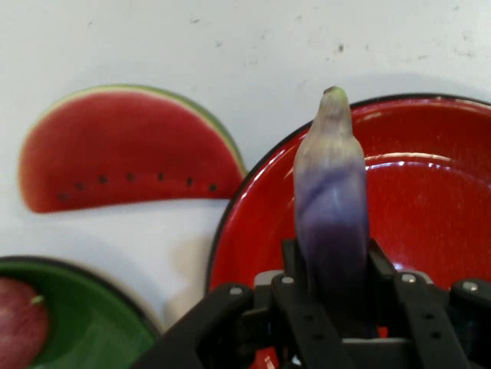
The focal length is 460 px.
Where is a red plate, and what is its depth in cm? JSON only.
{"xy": [430, 191], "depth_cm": 29.3}
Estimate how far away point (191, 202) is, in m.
0.31
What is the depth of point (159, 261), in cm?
30.9
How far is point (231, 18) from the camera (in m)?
0.33
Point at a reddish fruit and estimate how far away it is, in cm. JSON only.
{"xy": [18, 322], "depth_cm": 26.9}
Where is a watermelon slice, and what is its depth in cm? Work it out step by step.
Position in the image: (126, 162)
Edges: (19, 153), (231, 137)
Span in pixels = √((231 - 19)² + (153 - 137)²) = 213 px
Physical span ≈ 13.5 cm
Depth = focal length · physical span / span in pixels = 460 · 13.5 / 213 = 29.2 cm
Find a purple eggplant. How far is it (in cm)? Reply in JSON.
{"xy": [331, 207], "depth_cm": 14.8}
